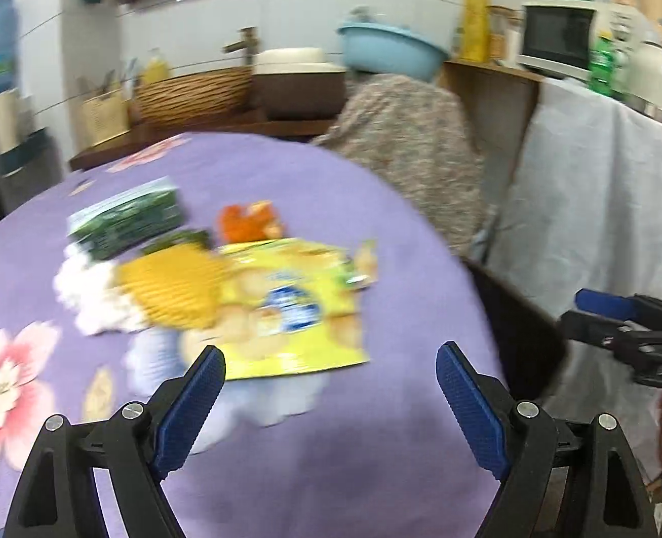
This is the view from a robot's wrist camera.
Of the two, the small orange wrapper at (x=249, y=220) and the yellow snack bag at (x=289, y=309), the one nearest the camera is the yellow snack bag.
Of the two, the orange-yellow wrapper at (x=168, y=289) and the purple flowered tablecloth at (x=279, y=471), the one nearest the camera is the purple flowered tablecloth.
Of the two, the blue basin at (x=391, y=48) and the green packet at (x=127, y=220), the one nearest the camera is the green packet.
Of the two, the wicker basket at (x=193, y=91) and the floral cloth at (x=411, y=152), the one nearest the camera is the wicker basket.
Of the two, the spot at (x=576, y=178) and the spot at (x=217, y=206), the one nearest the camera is the spot at (x=217, y=206).
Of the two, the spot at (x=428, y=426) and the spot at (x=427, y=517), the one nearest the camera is the spot at (x=427, y=517).
